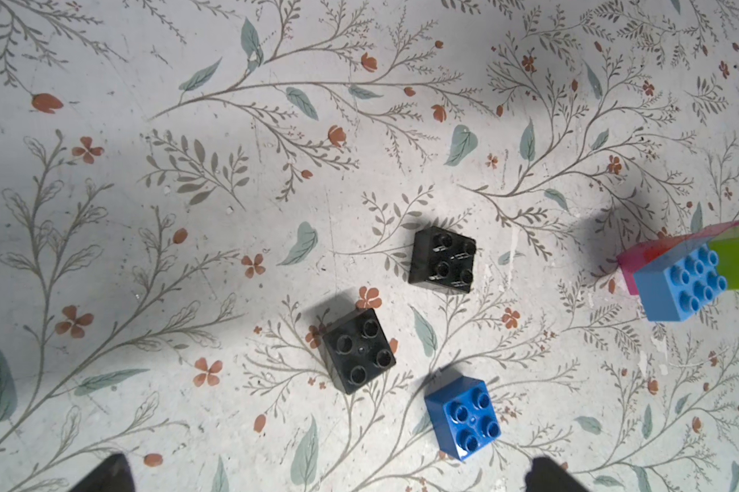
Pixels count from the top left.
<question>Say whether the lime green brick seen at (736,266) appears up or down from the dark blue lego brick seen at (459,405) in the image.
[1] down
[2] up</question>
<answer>2</answer>
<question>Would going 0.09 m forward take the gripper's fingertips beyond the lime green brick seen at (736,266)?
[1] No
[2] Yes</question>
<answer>1</answer>
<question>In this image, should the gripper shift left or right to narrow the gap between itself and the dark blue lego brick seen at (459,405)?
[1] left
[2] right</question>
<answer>2</answer>
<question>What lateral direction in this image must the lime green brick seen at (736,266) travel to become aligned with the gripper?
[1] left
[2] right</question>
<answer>1</answer>
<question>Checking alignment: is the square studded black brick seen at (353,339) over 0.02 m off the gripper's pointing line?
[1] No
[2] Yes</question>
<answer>2</answer>
